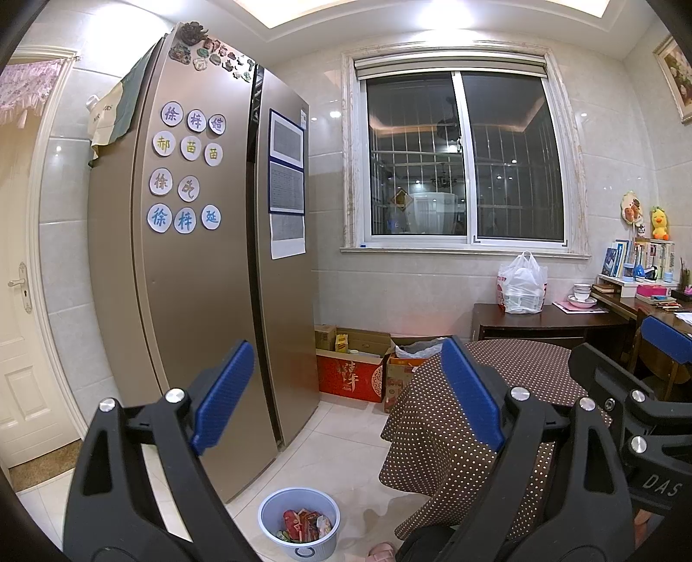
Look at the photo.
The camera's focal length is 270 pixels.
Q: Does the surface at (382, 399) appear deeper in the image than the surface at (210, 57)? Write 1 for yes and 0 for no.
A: 1
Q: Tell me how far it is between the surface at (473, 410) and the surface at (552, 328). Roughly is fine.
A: Estimated: 1.2 meters.
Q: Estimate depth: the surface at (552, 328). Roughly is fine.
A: I'd say 0.9 meters.
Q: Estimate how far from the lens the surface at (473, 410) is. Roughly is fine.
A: Approximately 0.1 meters.
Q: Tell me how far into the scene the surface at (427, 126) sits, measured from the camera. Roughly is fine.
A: Roughly 1.5 meters from the viewpoint.
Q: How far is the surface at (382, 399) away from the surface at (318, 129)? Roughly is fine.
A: That's roughly 1.8 meters.
